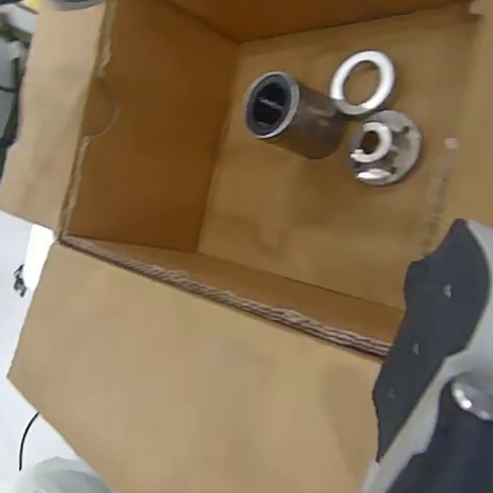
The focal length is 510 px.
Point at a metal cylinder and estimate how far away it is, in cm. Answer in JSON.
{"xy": [287, 113], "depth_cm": 36.7}
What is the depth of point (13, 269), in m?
2.39
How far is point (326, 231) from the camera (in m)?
0.41
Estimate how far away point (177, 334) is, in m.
0.29
